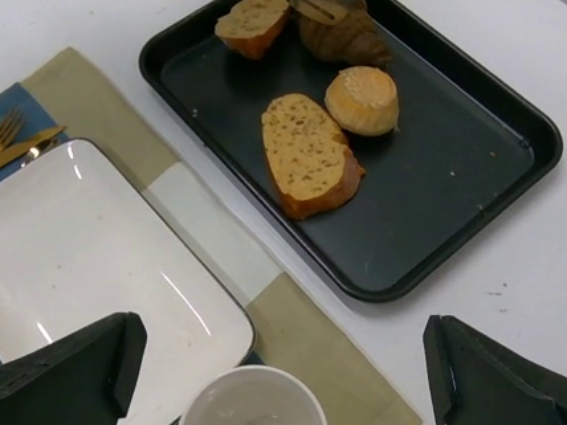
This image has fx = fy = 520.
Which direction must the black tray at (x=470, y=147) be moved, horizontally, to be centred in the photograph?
left
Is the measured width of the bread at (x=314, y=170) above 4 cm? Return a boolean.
true
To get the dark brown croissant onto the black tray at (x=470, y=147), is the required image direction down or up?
down
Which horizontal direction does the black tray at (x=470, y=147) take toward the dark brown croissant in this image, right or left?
left
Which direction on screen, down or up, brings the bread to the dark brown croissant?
up
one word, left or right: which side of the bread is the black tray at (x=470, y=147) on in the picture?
right
